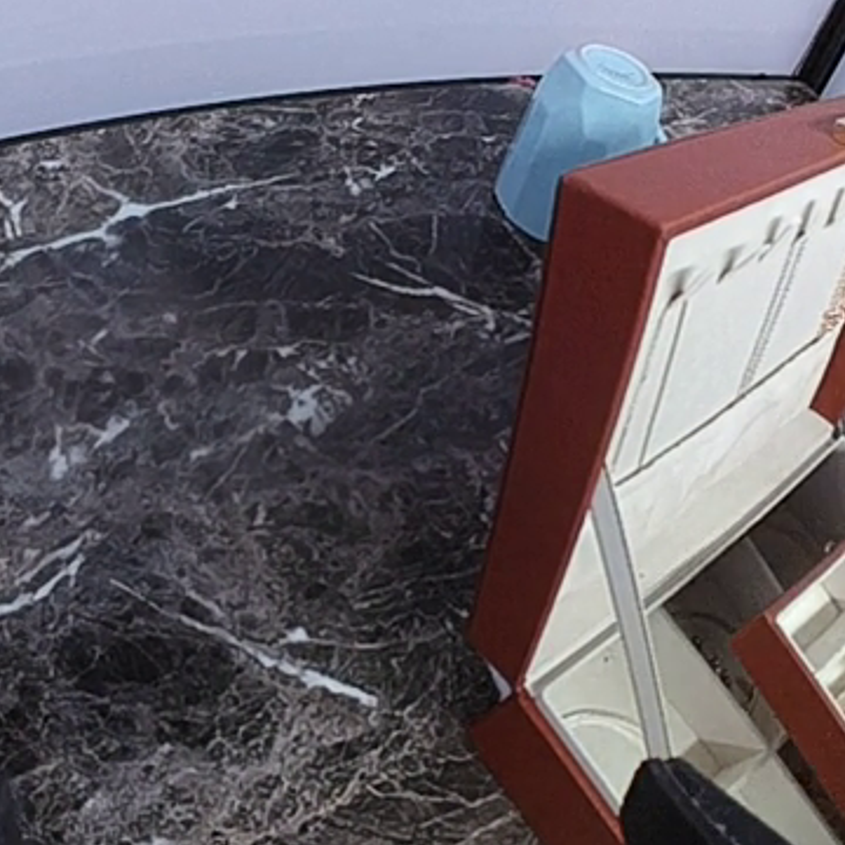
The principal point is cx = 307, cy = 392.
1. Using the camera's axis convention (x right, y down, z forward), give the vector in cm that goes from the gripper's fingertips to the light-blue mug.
(15.7, -21.1, 31.3)
